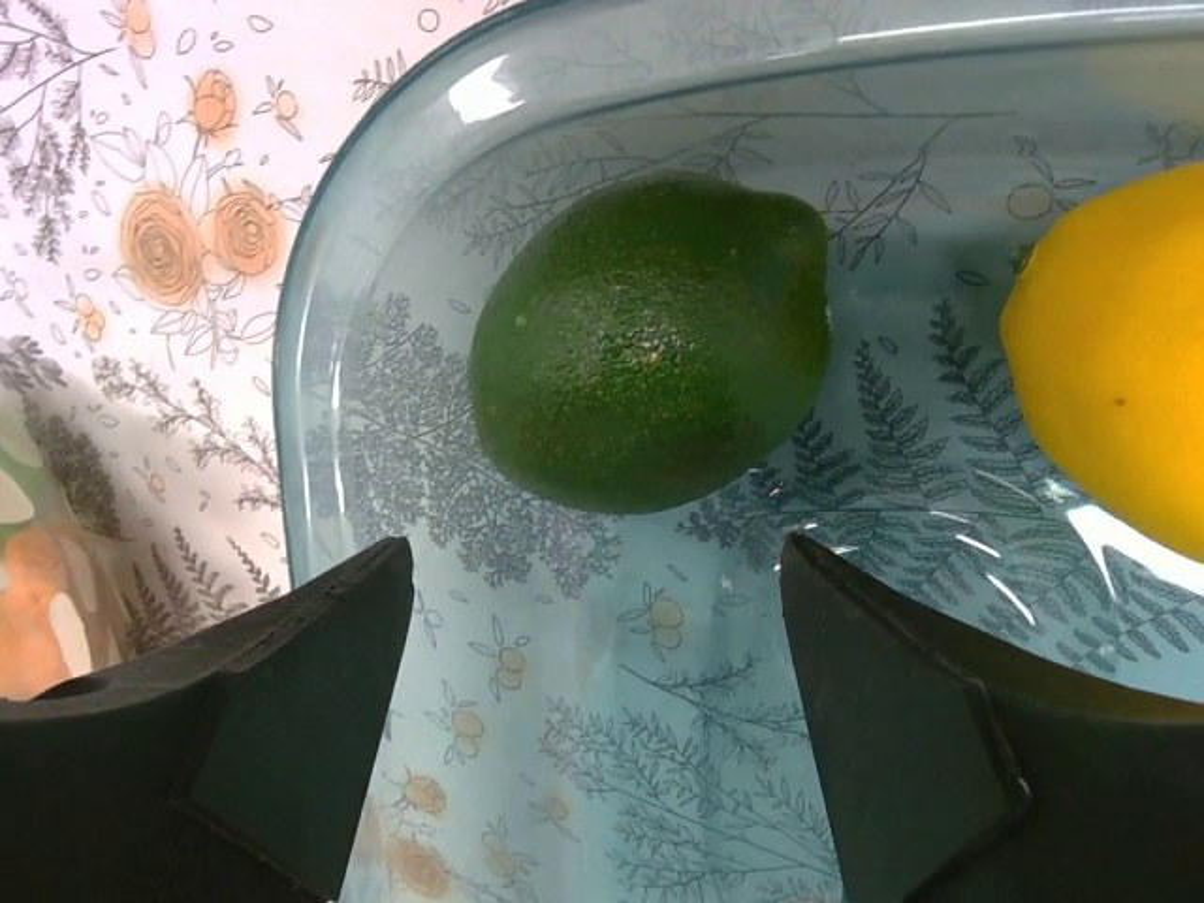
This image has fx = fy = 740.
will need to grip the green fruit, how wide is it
72 mm, roughly.
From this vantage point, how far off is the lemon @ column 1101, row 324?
Around 114 mm.
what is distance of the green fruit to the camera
Depth: 133 mm.
